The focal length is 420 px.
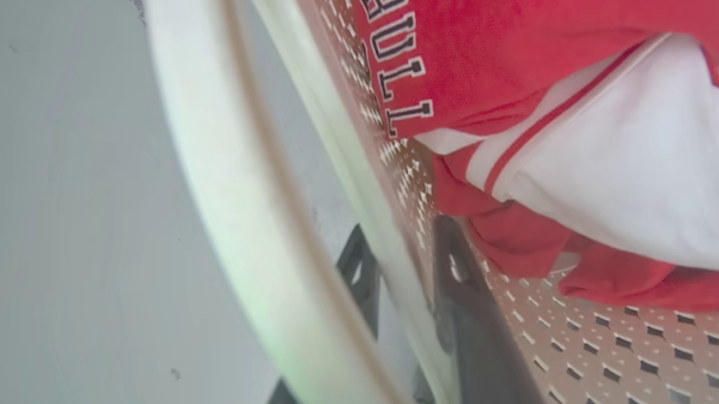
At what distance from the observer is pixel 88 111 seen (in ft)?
1.612

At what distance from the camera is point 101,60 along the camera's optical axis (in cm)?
49.0

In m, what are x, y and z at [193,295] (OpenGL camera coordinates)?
(-0.181, -0.103, -0.492)

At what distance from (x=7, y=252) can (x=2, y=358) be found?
0.435ft

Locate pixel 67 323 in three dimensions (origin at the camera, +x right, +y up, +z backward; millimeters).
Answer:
(-338, -142, -528)

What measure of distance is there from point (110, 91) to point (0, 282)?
272 millimetres

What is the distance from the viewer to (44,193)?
51.9 centimetres

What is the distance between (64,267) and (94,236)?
0.057 m

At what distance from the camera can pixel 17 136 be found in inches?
20.35

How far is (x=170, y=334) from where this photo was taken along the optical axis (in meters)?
0.504

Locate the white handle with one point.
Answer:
[213,165]

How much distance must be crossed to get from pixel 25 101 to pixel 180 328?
31.0 cm

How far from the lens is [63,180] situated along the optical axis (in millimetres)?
508

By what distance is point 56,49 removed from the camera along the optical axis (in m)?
0.498

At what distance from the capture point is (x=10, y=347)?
0.544 meters
